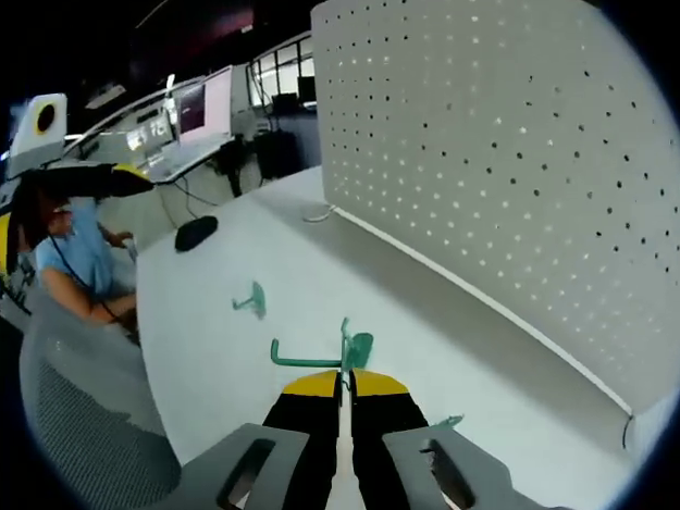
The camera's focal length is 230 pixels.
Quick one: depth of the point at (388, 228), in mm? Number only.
332
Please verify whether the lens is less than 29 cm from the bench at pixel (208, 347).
yes
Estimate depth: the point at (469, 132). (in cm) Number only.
17.1
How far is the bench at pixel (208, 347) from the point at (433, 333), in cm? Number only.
25.4
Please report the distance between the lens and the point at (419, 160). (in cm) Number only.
23.4
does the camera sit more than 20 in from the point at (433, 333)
no
